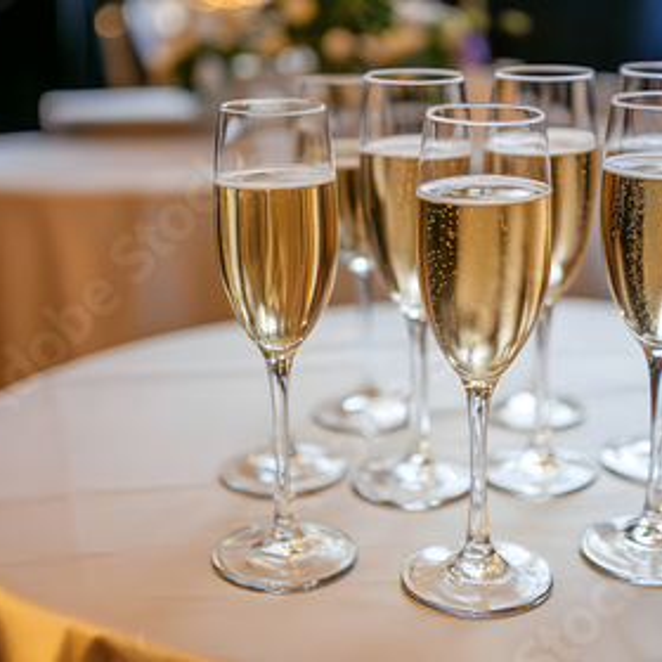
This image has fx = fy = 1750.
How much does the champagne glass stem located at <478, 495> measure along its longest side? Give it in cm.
8.6 cm.

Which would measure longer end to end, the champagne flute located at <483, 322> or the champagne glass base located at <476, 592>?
The champagne flute.

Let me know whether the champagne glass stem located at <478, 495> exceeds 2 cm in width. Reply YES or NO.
NO.

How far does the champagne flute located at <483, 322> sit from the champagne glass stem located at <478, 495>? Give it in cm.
8.2 cm.

